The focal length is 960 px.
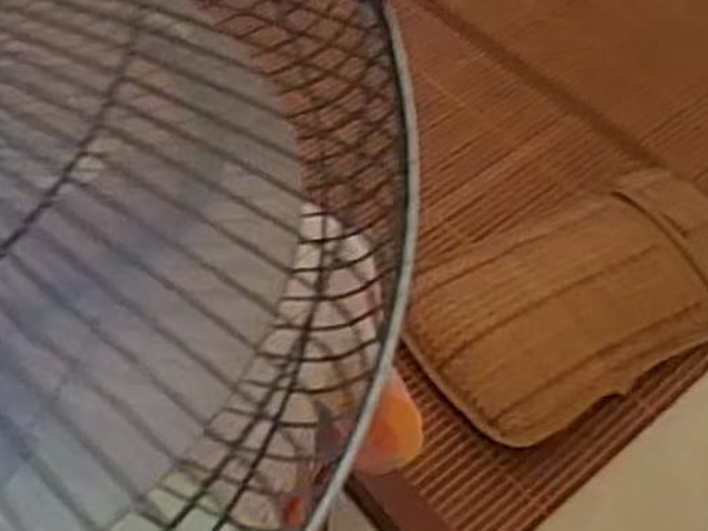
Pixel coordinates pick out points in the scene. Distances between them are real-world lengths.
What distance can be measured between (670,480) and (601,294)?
8.26 inches

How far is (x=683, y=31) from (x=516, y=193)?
0.413 meters

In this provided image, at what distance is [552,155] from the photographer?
1.298 metres

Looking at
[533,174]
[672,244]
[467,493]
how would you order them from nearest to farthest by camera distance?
[467,493], [672,244], [533,174]

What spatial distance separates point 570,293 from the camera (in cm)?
109.6

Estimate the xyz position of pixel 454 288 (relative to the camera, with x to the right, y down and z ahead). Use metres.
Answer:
(0.120, 0.028, 1.161)

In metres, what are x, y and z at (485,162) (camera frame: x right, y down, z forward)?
(0.180, -0.143, 1.329)

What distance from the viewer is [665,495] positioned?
40.28 inches

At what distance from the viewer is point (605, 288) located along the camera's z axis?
1097 millimetres

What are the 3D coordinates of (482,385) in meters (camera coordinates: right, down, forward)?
(0.138, 0.129, 1.049)

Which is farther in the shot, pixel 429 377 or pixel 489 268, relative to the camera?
pixel 489 268

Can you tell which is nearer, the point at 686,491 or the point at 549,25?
the point at 686,491

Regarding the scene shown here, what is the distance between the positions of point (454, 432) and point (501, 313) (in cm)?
14.8

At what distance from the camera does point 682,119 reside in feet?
4.498

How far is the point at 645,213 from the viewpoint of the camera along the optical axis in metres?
1.167

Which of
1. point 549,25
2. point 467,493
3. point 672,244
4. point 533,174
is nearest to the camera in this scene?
point 467,493

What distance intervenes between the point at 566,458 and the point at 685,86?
2.092 ft

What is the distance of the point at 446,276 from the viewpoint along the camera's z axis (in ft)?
3.925

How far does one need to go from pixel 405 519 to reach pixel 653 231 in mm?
458

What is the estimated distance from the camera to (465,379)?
105.6cm

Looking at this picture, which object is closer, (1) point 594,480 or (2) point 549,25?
(1) point 594,480

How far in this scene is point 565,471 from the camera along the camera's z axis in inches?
40.38

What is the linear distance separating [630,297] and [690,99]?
422 mm
